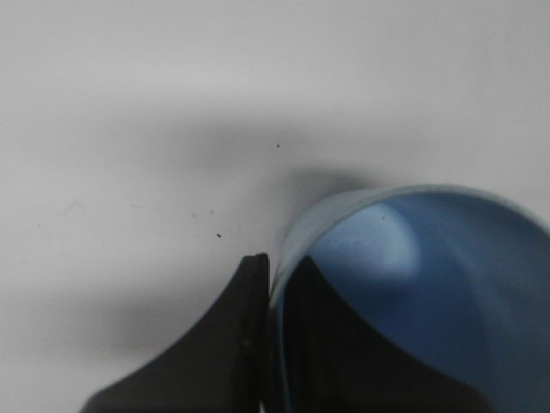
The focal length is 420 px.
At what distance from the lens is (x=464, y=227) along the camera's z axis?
160mm

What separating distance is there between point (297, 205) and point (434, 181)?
59 mm

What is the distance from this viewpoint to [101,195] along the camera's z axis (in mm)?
161

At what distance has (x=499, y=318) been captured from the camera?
14.5cm

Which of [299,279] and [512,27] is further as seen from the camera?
[512,27]

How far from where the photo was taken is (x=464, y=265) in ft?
0.520

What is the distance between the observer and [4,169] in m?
0.156

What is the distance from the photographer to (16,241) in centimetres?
15.8

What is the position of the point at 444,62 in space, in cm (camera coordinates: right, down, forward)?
(7.0, -5.2, 17.5)

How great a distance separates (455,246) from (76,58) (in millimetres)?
158

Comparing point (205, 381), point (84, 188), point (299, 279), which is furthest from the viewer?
point (84, 188)

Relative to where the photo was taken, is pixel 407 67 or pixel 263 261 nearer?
pixel 263 261

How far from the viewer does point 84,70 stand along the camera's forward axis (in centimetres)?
15.8

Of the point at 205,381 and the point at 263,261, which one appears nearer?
the point at 205,381

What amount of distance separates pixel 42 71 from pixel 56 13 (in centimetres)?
2.2

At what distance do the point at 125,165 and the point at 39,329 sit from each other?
7.0 cm

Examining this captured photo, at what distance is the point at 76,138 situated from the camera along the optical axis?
0.159 meters

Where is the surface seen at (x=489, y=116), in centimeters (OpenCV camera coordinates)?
(9.0, -3.0, 17.9)

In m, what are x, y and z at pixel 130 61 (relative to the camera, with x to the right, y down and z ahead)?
(-0.055, -0.047, 0.160)

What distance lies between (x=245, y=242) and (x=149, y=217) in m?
0.039

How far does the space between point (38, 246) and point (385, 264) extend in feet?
0.448

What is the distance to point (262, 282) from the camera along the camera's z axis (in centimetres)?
10.5

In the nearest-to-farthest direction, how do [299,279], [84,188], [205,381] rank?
[205,381] < [299,279] < [84,188]
